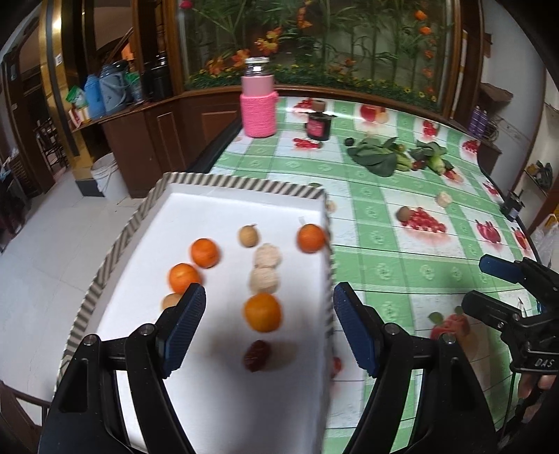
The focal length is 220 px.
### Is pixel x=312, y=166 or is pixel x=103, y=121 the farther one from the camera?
pixel x=103, y=121

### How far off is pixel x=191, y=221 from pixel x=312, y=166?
9.3 inches

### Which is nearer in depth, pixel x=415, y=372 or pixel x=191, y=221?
pixel x=415, y=372

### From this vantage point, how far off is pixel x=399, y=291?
8.0 inches

